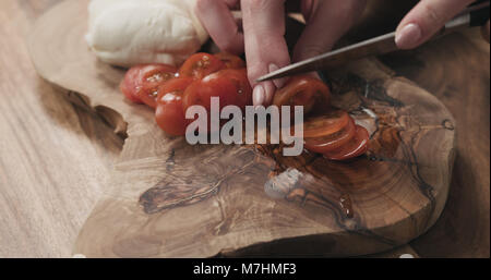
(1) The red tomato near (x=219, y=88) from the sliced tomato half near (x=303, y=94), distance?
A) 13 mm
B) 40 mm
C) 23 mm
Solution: B) 40 mm
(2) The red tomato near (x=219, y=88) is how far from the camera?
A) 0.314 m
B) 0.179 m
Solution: A) 0.314 m
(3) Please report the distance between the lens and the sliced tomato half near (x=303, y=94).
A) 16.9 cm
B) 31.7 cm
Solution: B) 31.7 cm
